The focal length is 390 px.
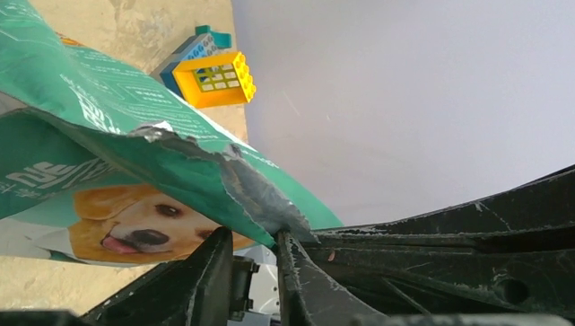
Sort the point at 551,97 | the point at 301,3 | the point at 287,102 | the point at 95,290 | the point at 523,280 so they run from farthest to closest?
the point at 287,102
the point at 301,3
the point at 551,97
the point at 95,290
the point at 523,280

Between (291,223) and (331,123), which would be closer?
(291,223)

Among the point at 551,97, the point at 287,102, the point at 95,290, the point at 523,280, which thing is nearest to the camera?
the point at 523,280

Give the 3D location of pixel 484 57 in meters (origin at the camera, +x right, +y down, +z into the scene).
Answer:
(0.313, -0.167, 0.623)

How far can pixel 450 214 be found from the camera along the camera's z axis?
0.148 meters

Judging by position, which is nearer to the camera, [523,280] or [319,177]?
[523,280]

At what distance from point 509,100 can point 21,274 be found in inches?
27.72

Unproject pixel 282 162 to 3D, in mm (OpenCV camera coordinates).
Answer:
(-13, -2, 820)

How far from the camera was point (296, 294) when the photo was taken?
0.276 ft

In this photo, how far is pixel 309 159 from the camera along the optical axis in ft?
2.597

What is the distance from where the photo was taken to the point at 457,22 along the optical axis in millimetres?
628

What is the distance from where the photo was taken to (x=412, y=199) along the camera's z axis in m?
0.721

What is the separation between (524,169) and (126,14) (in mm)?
649

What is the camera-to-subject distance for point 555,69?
588mm

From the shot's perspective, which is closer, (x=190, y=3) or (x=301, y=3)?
(x=190, y=3)

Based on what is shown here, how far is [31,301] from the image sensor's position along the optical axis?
1.288 ft

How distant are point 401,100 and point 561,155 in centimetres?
26.0

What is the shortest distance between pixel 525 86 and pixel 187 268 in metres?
0.660

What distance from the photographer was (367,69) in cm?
70.3

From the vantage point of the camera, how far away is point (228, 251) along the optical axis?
0.132 metres

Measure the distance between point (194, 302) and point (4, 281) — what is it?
39.9cm

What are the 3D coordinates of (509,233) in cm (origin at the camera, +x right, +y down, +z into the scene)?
(7.7, 2.4, 13.5)

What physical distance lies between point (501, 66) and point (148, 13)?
54.5 centimetres
